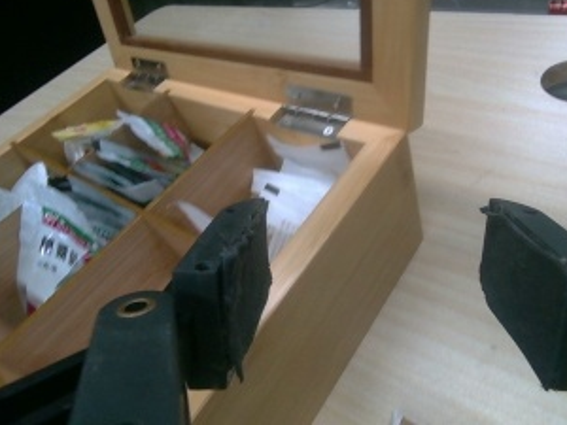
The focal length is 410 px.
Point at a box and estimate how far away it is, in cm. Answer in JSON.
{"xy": [233, 91], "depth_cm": 21.6}
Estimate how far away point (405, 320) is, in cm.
19.1
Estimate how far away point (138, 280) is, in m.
0.173
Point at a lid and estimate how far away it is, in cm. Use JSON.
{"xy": [314, 38], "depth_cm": 39.7}
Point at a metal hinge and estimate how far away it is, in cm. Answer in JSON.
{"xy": [316, 110], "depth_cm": 18.7}
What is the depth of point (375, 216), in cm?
16.3
